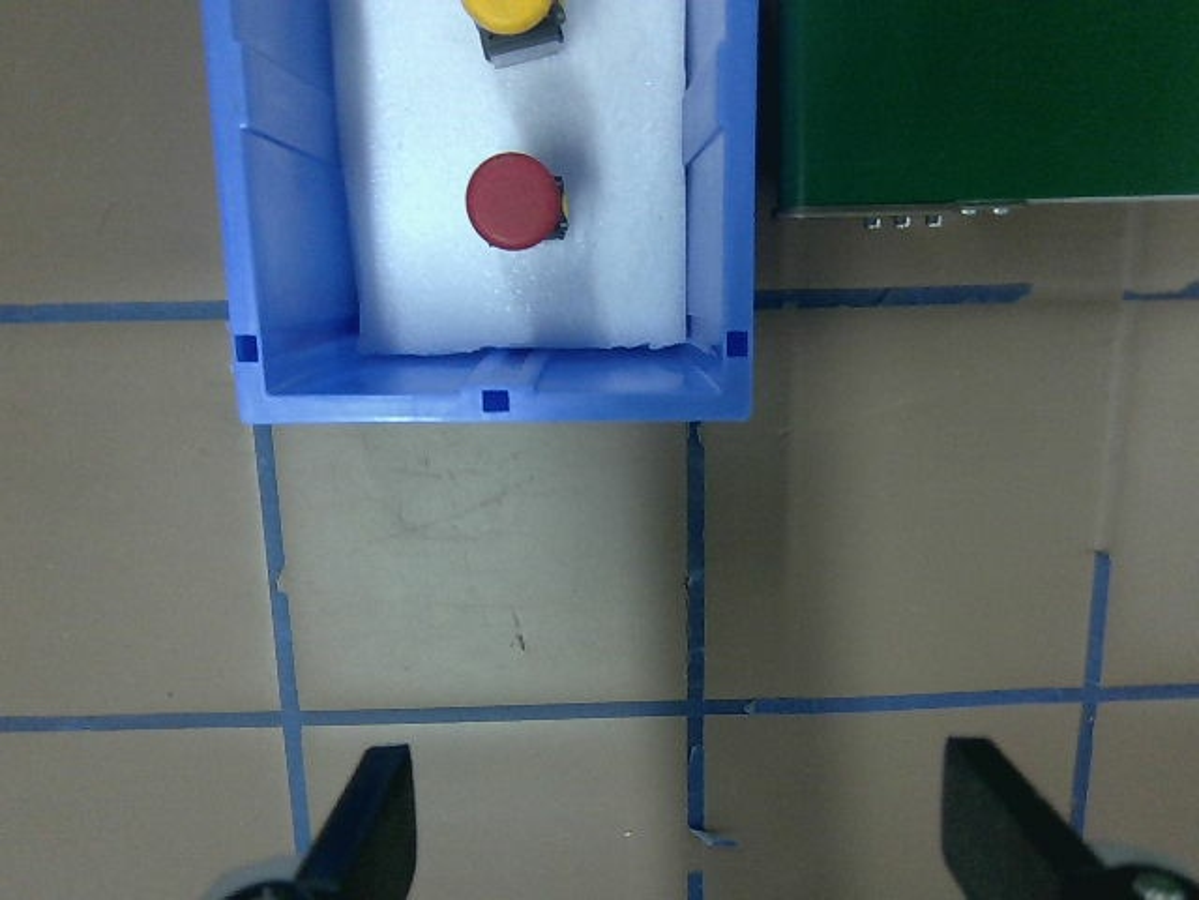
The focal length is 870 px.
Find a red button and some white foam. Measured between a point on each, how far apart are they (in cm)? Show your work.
Red button: pixel (514, 195), depth ~ 35.1 cm
White foam: pixel (426, 107), depth ~ 41.7 cm
Offset in the image plane ~ 7.9 cm
Depth offset = 41.7 - 35.1 = 6.6 cm
Distance = sqrt(offset in the image plane**2 + depth offset**2) = sqrt(7.9**2 + 6.6**2) = 10.3 cm
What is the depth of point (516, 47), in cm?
39.5
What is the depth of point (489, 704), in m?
0.516
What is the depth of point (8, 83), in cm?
44.0
